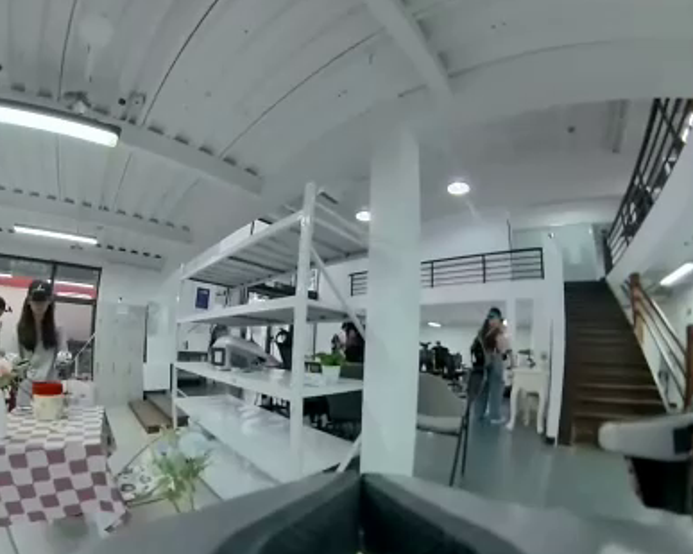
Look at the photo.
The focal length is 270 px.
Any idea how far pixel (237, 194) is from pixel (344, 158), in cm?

approx 158.1 centimetres

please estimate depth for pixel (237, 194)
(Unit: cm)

I'd say 302.9 centimetres.

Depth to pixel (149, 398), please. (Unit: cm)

Approximately 384.9 centimetres.

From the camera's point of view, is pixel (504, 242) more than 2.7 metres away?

Yep.

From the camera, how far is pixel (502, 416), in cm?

It's about 291.4 centimetres away.

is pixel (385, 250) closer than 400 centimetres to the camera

Yep.

